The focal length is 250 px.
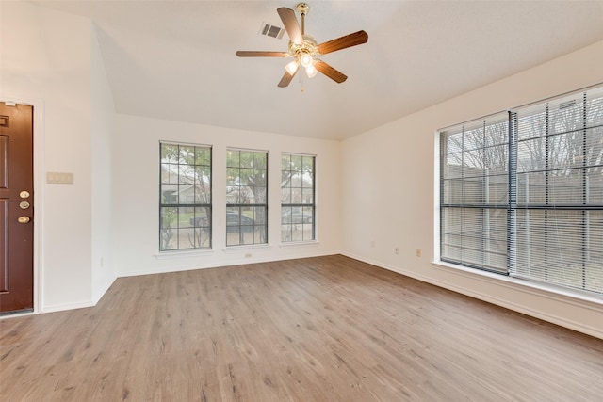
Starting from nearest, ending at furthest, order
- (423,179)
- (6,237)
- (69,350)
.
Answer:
(69,350) → (6,237) → (423,179)

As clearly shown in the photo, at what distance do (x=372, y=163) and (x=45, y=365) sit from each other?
493 centimetres

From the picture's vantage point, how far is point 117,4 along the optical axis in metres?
2.58

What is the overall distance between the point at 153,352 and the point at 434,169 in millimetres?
4029

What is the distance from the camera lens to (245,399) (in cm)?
157

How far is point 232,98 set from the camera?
409cm

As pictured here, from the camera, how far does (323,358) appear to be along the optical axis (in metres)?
1.99

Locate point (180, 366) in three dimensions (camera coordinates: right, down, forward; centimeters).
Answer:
(-90, 123, 188)

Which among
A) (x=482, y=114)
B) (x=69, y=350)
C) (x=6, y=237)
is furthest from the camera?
(x=482, y=114)

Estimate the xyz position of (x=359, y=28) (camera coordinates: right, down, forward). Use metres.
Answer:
(0.64, -1.90, 2.80)

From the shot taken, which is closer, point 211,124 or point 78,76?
point 78,76

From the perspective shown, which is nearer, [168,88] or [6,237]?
[6,237]

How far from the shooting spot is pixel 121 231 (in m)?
4.06

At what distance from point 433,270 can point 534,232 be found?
51.9 inches

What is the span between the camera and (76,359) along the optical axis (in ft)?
6.45

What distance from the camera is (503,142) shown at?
10.3 ft

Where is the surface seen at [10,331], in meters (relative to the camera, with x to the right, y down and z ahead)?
(-2.70, 1.21, 2.36)

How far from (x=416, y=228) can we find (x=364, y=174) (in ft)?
5.25

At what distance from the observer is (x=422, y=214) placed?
3977mm

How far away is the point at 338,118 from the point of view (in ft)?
15.8

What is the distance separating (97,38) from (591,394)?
5452 millimetres

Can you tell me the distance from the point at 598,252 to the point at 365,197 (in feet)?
10.5

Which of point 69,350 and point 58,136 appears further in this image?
point 58,136
